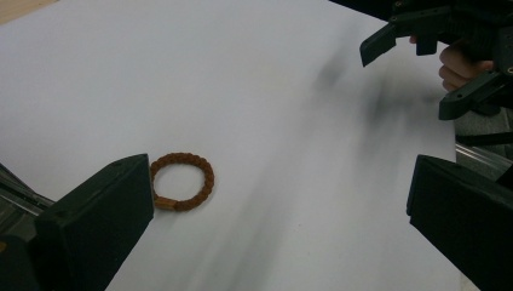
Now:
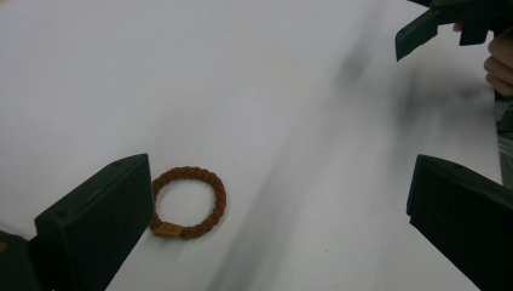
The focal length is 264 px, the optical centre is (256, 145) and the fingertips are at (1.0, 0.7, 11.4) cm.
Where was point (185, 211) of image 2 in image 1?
[179, 188]
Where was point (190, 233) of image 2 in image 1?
[182, 205]
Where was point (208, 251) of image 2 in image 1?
[198, 223]
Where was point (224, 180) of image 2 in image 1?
[213, 164]
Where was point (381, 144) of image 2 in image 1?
[354, 141]
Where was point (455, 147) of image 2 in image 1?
[418, 145]
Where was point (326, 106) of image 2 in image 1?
[304, 106]
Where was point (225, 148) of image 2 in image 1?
[214, 139]
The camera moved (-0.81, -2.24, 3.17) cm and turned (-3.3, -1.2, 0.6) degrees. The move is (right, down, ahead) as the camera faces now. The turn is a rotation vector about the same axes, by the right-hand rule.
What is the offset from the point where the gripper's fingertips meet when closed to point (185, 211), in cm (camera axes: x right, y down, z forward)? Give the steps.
Same point in image 1: (179, 188)
Lens distortion: small
Without the rotation = (179, 188) rotated by (3.3, 1.2, -0.6) degrees = (186, 173)
Shift in y = 173 - 211 = -38 px
Pixels from centre = 173 - 145 = 28 px
Depth = (focal length * move down - pixels from centre * move ahead) / shift = (264 * (-2.24) - 28 * 3.17) / (-38) = (-591.36 - 88.76) / (-38) = -680.12 / (-38) = 17.9 cm
Right of the camera = (x - centre x) * depth / focal length = (185 - 256) * 17.9 / 264 = -4.8 cm
Down from the camera = (y - centre y) * depth / focal length = (211 - 145) * 17.9 / 264 = 4.5 cm
From the fingertips = (right, down, depth) - fingertips = (-4.8, 4.5, 17.9) - (1.0, 0.7, 11.4) = (-5.8, 3.8, 6.5) cm
Between the fingers? no
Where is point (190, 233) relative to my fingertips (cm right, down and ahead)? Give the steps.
Same point in image 1: (182, 205)
Lens distortion: small
Without the rotation = (182, 205) rotated by (3.3, 1.2, -0.6) degrees = (189, 190)
Shift in y = 190 - 233 = -43 px
Pixels from centre = 190 - 145 = 45 px
Depth = (focal length * move down - pixels from centre * move ahead) / shift = (264 * (-2.24) - 45 * 3.17) / (-43) = (-591.36 - 142.65) / (-43) = -734.01 / (-43) = 17.1 cm
Right of the camera = (x - centre x) * depth / focal length = (190 - 256) * 17.1 / 264 = -4.3 cm
Down from the camera = (y - centre y) * depth / focal length = (233 - 145) * 17.1 / 264 = 5.7 cm
From the fingertips = (right, down, depth) - fingertips = (-4.3, 5.7, 17.1) - (1.0, 0.7, 11.4) = (-5.3, 5.0, 5.7) cm
Between the fingers? no
